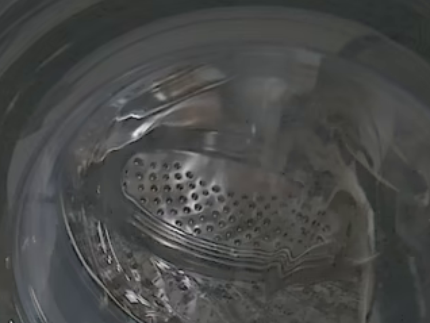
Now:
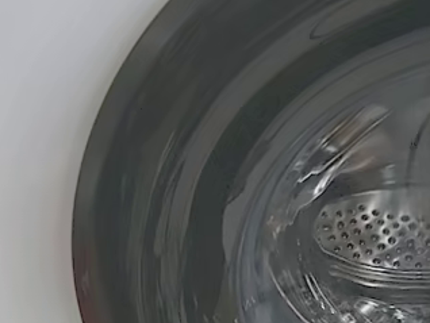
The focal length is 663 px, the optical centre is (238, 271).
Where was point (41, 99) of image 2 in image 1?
out of view
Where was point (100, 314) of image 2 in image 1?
out of view
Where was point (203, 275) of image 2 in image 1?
out of view
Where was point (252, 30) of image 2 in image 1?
out of view
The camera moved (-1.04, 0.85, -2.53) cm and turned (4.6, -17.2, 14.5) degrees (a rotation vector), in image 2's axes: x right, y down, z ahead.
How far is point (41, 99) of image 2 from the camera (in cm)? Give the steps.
In image 1: out of view, so can't triangulate
Estimated depth ≈ 39.3 cm
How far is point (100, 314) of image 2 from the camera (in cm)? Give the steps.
In image 1: out of view, so can't triangulate
Estimated depth ≈ 44.1 cm
